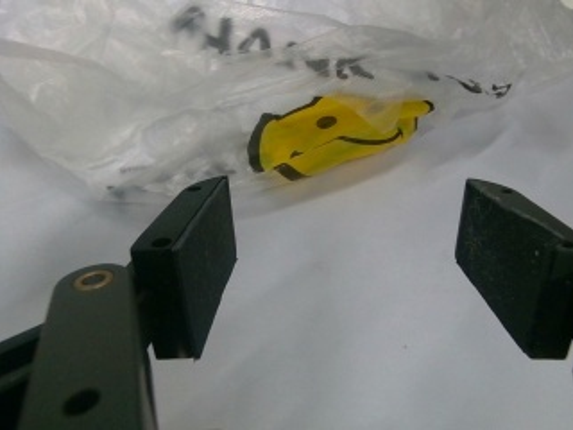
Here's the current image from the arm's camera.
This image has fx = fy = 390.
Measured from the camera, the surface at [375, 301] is 169 mm away.
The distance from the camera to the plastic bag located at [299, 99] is 193 mm.
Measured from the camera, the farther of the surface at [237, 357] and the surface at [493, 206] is the surface at [237, 357].
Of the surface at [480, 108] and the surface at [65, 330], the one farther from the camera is the surface at [480, 108].
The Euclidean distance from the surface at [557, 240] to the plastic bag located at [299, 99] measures 144 mm.
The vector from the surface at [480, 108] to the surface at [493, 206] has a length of 208 mm.
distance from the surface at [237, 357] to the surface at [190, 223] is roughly 83 mm
